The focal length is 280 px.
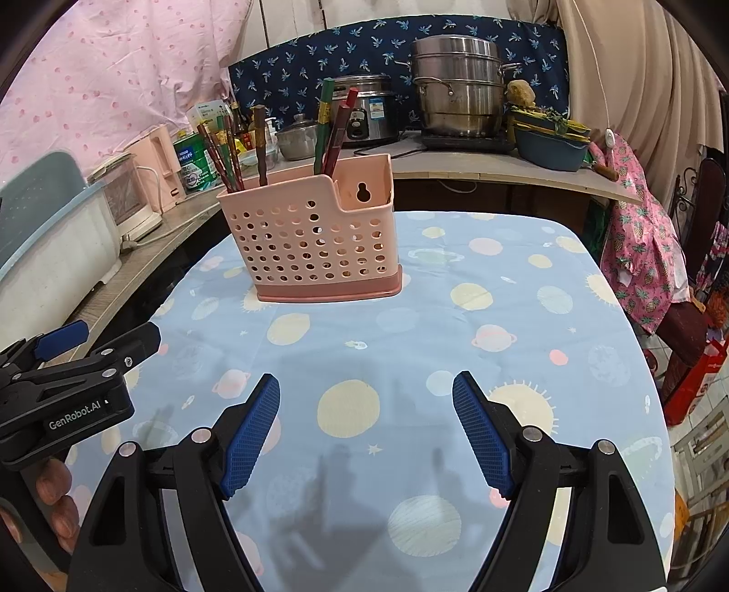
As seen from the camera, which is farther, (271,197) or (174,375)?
(174,375)

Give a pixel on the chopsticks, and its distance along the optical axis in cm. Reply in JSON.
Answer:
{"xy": [336, 136], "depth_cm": 19.9}

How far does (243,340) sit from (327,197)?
18.1 centimetres

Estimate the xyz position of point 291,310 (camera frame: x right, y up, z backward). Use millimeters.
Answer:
(-88, -5, -324)

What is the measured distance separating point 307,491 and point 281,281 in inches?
9.12

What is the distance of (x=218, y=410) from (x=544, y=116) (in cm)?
85.1

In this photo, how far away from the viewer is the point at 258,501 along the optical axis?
0.167 metres

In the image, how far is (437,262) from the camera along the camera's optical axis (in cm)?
35.3

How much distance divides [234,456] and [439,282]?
11.57 inches

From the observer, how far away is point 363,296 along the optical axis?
32.0cm

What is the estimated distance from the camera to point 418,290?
1.047 feet

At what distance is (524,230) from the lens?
392mm

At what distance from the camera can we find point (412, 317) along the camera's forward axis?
288 mm

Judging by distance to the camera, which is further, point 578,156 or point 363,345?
point 578,156

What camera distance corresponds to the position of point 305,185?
9.39 inches

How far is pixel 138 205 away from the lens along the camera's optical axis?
1.808 feet

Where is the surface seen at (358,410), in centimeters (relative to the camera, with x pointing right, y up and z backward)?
(-0.6, -8.5, -21.9)
